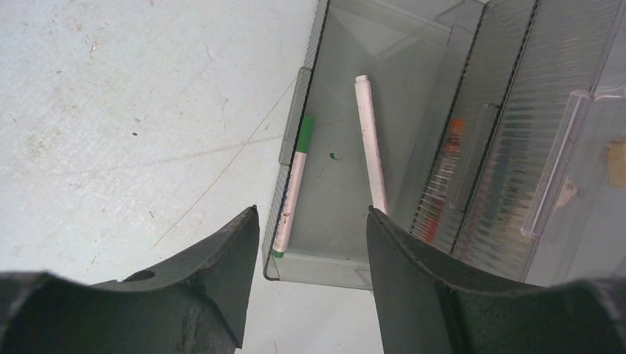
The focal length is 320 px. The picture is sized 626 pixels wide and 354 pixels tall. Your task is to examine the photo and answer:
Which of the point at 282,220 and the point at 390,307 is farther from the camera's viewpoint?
the point at 282,220

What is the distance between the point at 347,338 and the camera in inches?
12.50

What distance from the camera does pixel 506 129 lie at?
0.181 meters

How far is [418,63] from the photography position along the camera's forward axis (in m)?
0.289

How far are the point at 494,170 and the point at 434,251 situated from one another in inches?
4.47

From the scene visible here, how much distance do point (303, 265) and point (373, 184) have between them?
0.096m

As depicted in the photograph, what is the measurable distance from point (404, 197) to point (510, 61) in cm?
14.9

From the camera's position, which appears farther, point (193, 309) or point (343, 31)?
point (343, 31)

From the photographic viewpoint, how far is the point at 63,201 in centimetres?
24.3

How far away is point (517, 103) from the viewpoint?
0.179m

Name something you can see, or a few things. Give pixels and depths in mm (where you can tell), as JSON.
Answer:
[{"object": "white marker", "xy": [369, 147], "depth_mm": 276}, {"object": "green marker", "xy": [294, 184]}]

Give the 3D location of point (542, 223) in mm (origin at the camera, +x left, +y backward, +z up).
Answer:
(-102, -143, -21)

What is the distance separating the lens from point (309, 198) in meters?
0.287

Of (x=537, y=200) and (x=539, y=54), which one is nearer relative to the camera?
(x=537, y=200)

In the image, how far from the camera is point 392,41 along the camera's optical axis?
28.1cm

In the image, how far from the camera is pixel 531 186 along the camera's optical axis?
155 millimetres

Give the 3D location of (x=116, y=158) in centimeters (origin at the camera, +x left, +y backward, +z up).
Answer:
(15.6, -24.7, 1.5)

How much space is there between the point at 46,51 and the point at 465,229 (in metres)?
0.311
